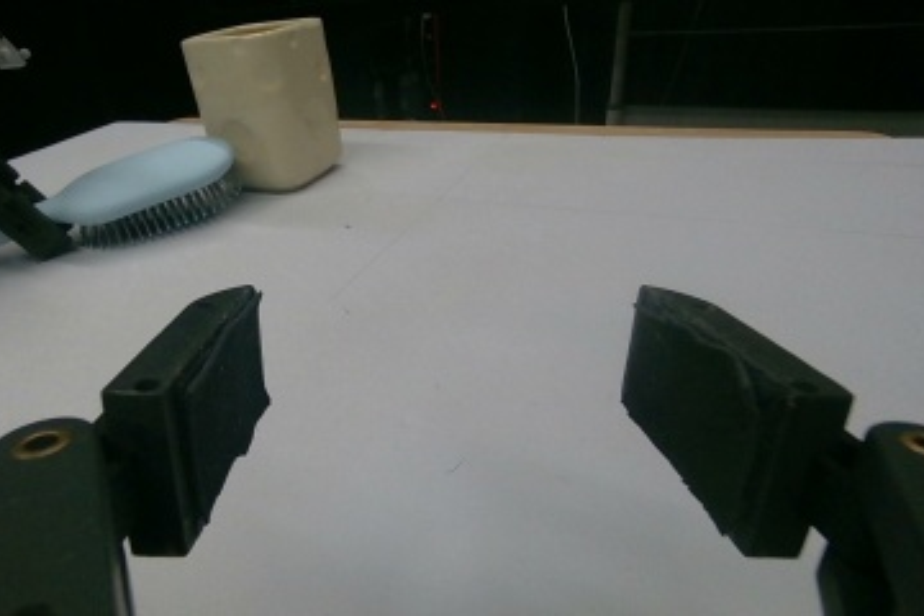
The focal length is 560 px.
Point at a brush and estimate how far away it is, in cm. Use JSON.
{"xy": [152, 193], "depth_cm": 35.1}
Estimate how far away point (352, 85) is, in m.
1.861
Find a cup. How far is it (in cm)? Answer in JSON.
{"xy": [257, 68], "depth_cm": 36.2}
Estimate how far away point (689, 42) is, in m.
1.408
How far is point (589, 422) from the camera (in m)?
0.192
